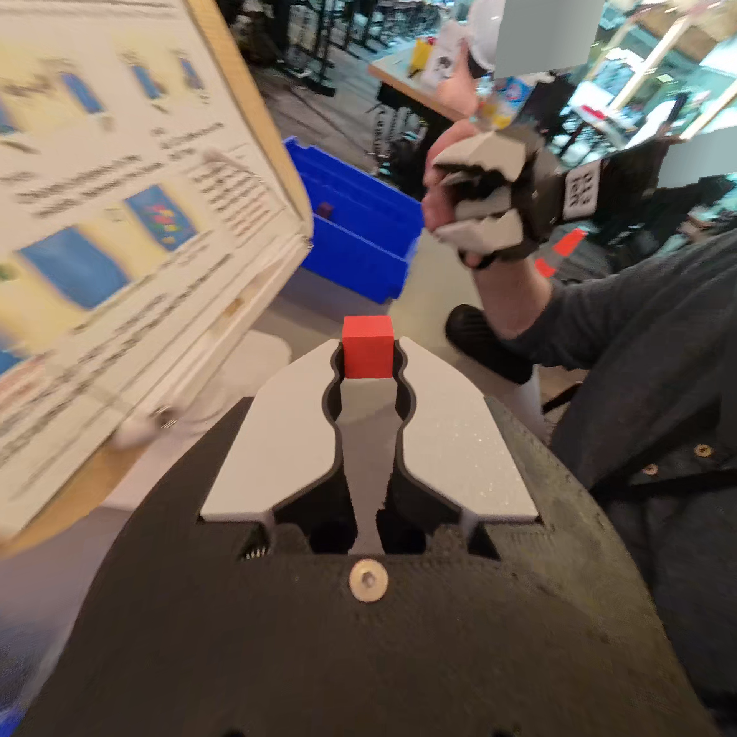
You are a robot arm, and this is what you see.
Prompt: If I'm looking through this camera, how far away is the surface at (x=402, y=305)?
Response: About 56.5 centimetres

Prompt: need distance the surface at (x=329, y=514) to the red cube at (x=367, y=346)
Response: About 6.5 centimetres

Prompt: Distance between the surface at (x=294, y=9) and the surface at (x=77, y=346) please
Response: About 622.5 centimetres

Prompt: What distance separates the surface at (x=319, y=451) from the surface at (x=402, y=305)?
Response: About 51.3 centimetres

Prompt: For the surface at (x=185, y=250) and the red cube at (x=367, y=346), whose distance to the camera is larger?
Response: The surface at (x=185, y=250)

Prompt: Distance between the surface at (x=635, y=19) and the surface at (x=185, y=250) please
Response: About 764.1 centimetres

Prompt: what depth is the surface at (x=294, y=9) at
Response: About 409.1 centimetres

